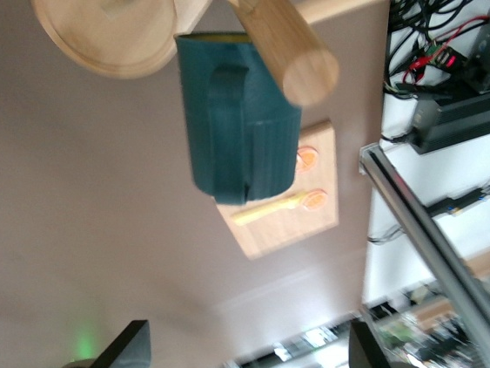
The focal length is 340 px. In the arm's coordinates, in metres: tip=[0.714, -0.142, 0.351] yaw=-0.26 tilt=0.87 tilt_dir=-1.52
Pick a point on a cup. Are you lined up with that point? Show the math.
Cup: pixel (244, 126)
Spot straight below the gripper: (152, 38)
Offset right in the image ~ 0.030 m
Offset up in the image ~ 0.056 m, ignoring height (the point only appears below the landing spot because of the viewpoint)
Image right, in the arm's axes = (cos(yaw), sin(yaw)) = (cos(-0.26), sin(-0.26)) = (0.966, -0.257)
Image up, in the arm's axes = (-sin(yaw), cos(yaw)) = (0.257, 0.966)
Move = offset right * image right + offset up * image up = 0.030 * (0.966, -0.257) + 0.056 * (0.257, 0.966) = (0.043, 0.046) m
Target = tip + move = (0.714, -0.142) + (0.043, 0.046) = (0.757, -0.096) m
Distance to move = sqrt(0.043**2 + 0.046**2) = 0.063 m
Lined up (within 0.02 m)? 0.063 >= 0.02, so no
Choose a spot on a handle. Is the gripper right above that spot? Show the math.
Handle: pixel (226, 89)
Spot straight below the gripper: (152, 38)
Offset right in the image ~ 0.025 m
Offset up in the image ~ 0.075 m, ignoring height (the point only appears below the landing spot because of the viewpoint)
Image right, in the arm's axes = (cos(yaw), sin(yaw)) = (cos(-0.26), sin(-0.26)) = (0.966, -0.257)
Image up, in the arm's axes = (-sin(yaw), cos(yaw)) = (0.257, 0.966)
Move = offset right * image right + offset up * image up = 0.025 * (0.966, -0.257) + 0.075 * (0.257, 0.966) = (0.043, 0.066) m
Target = tip + move = (0.714, -0.142) + (0.043, 0.066) = (0.757, -0.076) m
Distance to move = sqrt(0.043**2 + 0.066**2) = 0.079 m
Lined up (within 0.02 m)? 0.079 >= 0.02, so no
